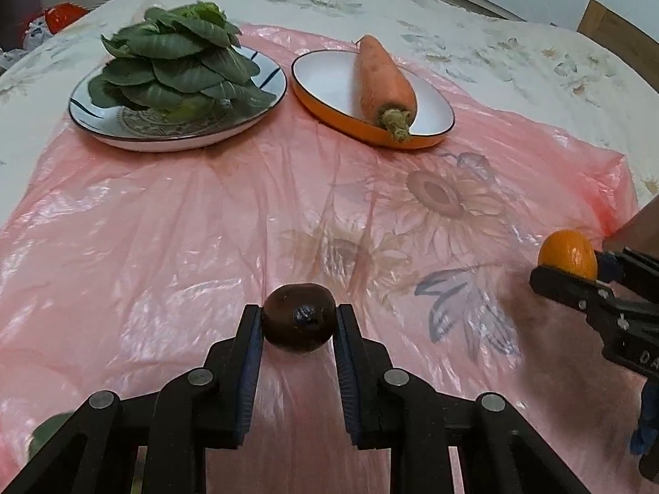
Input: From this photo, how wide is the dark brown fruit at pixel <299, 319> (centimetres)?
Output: approximately 2.6 cm
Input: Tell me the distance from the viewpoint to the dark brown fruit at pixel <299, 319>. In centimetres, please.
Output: approximately 10.6 cm
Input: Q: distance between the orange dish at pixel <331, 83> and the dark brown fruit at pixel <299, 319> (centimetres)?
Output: approximately 27.0 cm
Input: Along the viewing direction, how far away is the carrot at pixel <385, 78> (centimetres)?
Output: approximately 25.2 cm
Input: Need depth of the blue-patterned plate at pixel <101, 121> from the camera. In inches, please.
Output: approximately 8.5 in
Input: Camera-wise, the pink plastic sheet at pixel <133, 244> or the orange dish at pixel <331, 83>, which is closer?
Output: the pink plastic sheet
